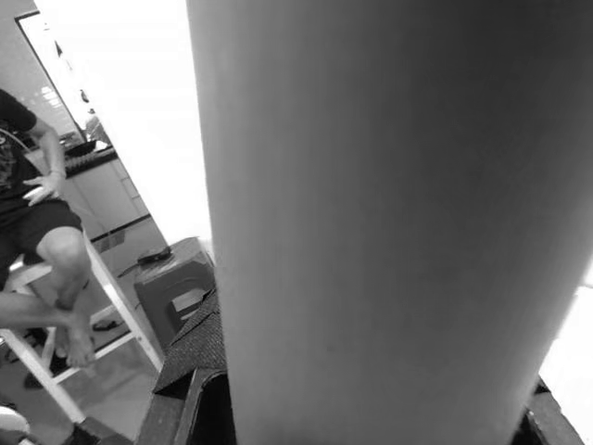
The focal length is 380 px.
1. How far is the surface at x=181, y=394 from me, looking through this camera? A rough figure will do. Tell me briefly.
The camera is 7 cm from the surface at x=181, y=394.
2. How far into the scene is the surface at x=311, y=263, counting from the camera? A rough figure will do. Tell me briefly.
Around 5 cm.
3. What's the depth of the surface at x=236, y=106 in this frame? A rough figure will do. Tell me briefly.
Roughly 5 cm.
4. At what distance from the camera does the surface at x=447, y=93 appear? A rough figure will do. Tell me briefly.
It's about 4 cm away.
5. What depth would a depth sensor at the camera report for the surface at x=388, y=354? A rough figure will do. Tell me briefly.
Estimated at 5 cm.
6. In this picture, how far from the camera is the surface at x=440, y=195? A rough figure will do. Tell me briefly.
The surface at x=440, y=195 sits about 4 cm away.
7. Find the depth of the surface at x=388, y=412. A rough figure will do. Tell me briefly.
About 6 cm from the camera.
